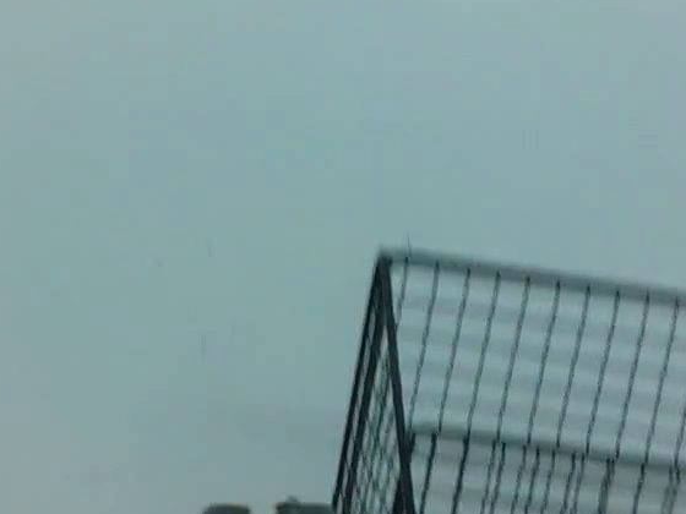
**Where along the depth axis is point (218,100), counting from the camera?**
56.3 cm.

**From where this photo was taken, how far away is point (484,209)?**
60.7 cm.

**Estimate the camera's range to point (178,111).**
55.9 cm.

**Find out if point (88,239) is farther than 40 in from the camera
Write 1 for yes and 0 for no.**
0

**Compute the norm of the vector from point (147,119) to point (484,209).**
18.7 cm.

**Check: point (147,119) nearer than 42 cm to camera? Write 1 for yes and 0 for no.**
0

